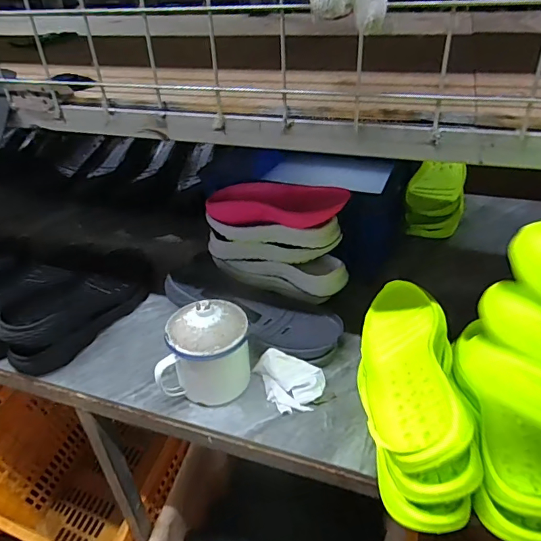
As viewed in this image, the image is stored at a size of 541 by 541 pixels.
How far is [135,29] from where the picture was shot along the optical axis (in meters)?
1.086

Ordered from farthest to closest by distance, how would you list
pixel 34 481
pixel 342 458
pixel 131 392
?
pixel 34 481, pixel 131 392, pixel 342 458

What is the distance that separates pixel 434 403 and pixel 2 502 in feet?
3.837

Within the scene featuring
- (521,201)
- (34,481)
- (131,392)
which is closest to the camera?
(131,392)

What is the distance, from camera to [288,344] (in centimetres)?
64.8

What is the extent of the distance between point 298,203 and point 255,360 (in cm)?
25.2

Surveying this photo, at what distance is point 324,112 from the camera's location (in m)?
0.423

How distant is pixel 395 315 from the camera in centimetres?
60.2

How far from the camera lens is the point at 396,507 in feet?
1.468

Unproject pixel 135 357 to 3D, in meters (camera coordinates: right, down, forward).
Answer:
(-0.209, 0.135, 0.703)

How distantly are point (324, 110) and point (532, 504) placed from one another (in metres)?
0.398

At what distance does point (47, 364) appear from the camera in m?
0.666

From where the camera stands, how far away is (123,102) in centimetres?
48.5

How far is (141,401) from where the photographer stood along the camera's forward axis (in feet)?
2.024

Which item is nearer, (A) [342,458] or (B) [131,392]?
(A) [342,458]

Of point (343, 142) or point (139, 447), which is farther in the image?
point (139, 447)

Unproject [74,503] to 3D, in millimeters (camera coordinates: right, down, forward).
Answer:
(-587, 695, 1353)

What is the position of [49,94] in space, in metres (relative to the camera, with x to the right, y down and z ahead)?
(-0.250, -0.199, 0.512)

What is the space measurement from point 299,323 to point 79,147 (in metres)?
0.919

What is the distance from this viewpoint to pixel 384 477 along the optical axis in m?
0.461

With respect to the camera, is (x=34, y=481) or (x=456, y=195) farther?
(x=34, y=481)

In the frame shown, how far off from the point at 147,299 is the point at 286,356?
30.8 centimetres

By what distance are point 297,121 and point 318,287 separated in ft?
1.096
